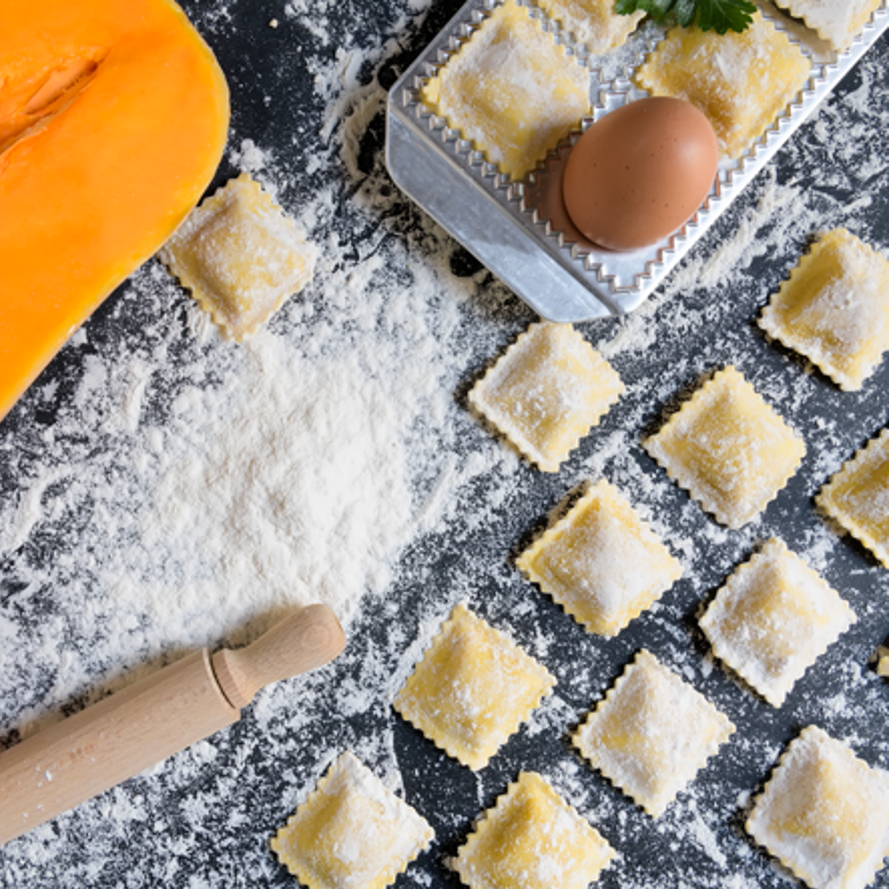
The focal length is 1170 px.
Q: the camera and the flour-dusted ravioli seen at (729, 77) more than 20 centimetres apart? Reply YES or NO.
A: YES
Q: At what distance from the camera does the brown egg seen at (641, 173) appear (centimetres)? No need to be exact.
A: 38 centimetres
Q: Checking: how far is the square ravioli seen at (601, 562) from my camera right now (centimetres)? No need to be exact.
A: 43 centimetres
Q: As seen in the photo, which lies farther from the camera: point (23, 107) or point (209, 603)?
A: Point (209, 603)
